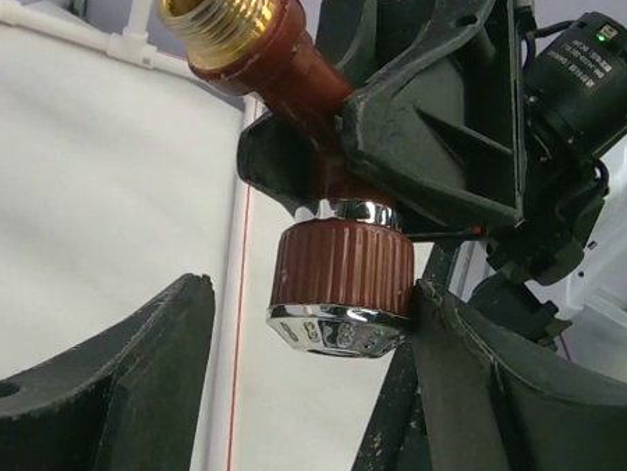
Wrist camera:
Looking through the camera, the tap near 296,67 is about 4.8 inches away.
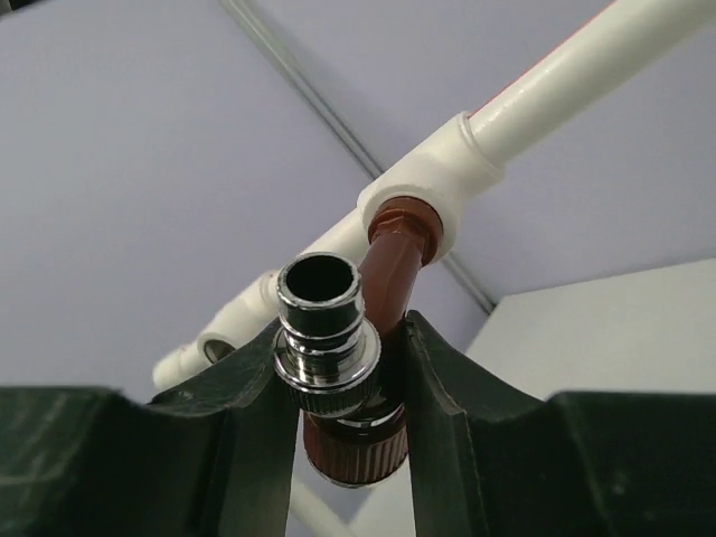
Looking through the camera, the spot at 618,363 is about 22.2 inches away.
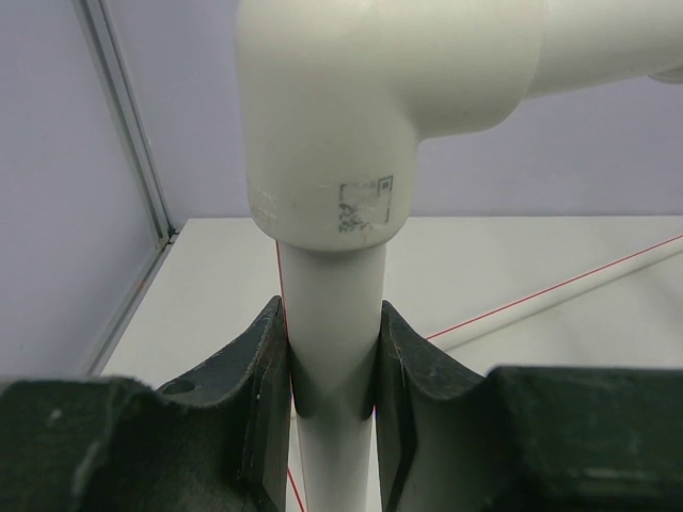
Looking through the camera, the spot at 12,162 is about 17.4 inches away.
